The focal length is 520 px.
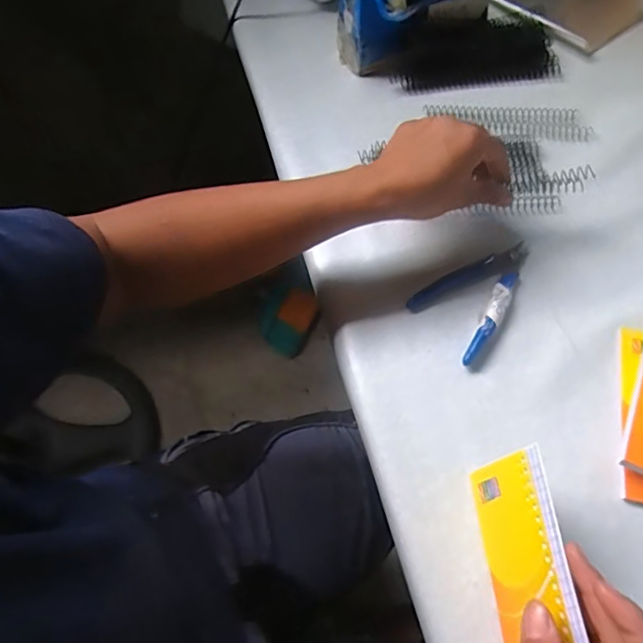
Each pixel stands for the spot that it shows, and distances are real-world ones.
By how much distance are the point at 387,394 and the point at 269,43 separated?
44.8cm

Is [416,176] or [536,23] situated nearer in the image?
[416,176]

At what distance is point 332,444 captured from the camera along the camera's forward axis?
21.86 inches

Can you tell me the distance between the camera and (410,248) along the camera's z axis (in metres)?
0.461

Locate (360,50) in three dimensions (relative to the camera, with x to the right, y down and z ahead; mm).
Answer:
(41, -285, 523)

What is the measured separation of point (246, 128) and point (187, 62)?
20.0cm

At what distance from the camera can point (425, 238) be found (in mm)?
458

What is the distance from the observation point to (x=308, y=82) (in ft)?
1.881

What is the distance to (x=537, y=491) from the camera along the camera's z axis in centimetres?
29.8

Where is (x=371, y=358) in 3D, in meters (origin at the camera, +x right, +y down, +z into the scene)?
(0.041, 0.028, 0.416)

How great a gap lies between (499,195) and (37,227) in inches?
13.06

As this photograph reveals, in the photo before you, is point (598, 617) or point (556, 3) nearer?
point (598, 617)

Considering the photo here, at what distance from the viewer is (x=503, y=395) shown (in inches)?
15.60

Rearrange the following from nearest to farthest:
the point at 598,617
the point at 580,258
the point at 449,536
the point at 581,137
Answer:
the point at 598,617
the point at 449,536
the point at 580,258
the point at 581,137

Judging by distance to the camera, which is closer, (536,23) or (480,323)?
(480,323)

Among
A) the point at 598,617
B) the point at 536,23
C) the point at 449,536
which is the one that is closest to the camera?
the point at 598,617

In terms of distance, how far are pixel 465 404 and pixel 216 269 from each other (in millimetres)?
209

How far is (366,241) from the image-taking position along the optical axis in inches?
17.89

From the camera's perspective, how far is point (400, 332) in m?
0.425

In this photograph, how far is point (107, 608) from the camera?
0.255 m

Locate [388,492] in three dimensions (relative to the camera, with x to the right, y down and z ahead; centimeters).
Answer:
(4.8, 11.9, 37.9)

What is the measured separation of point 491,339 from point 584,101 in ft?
1.055
